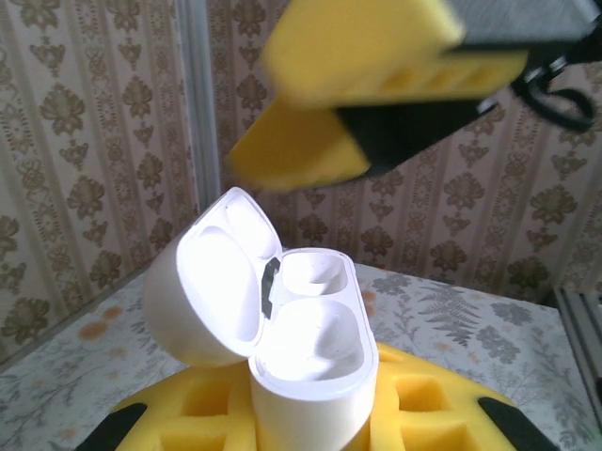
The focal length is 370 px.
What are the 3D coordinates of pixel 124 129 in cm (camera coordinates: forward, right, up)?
(62.3, -30.8, 16.6)

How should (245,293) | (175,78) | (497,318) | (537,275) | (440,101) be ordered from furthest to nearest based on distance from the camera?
(175,78)
(537,275)
(497,318)
(440,101)
(245,293)

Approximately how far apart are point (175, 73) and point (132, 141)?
168 mm

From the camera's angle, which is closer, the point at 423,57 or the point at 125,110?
the point at 423,57

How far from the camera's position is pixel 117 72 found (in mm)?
586

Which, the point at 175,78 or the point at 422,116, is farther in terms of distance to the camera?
the point at 175,78

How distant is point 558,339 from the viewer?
0.546 metres

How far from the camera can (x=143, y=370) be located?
1.567ft

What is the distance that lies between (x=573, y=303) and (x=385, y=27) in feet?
2.397

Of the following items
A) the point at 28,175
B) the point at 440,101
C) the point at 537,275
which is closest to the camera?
the point at 440,101

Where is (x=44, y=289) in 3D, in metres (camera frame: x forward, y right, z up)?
(0.542, -0.388, -0.095)

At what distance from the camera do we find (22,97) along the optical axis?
46.7 centimetres

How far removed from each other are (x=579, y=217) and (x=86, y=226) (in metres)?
0.806

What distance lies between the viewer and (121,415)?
60 mm

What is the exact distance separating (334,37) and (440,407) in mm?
76

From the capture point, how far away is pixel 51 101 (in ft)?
1.640

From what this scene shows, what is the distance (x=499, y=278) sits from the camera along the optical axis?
69.2 centimetres

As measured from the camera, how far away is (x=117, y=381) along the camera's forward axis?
1.510ft

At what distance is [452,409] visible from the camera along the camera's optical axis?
59 millimetres

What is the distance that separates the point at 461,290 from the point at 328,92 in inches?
25.33

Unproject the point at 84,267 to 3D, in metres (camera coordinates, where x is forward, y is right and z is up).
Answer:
(0.599, -0.363, -0.068)

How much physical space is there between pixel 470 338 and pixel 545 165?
0.302 meters

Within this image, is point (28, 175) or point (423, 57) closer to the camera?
point (423, 57)
